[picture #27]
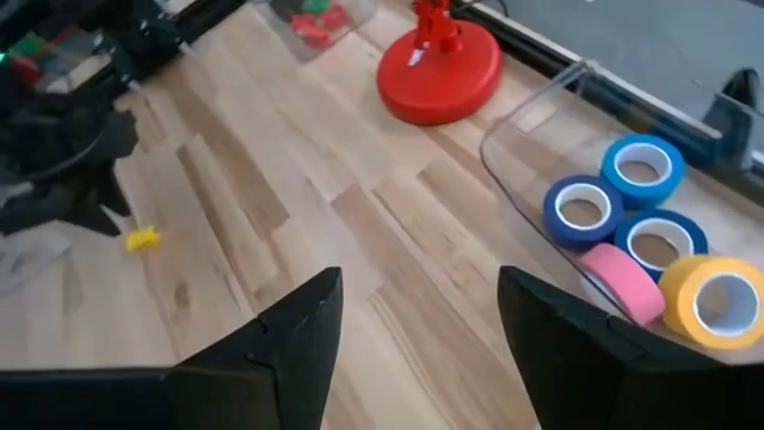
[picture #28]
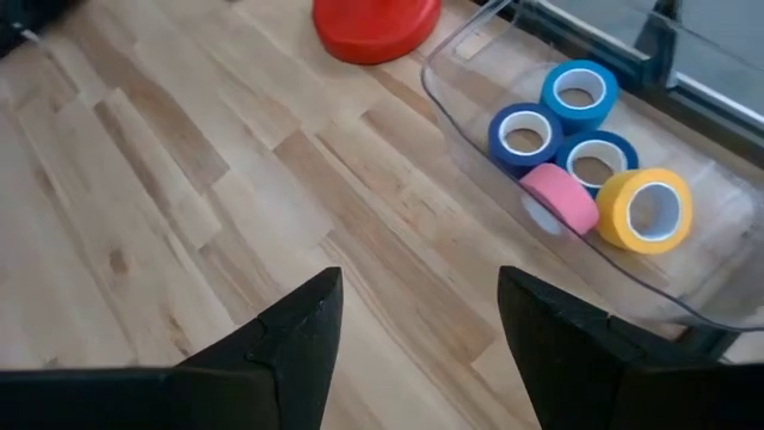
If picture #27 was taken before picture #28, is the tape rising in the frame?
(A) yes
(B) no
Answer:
A
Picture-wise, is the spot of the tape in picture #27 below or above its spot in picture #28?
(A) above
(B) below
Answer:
B
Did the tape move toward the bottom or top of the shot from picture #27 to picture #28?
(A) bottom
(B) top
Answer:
B
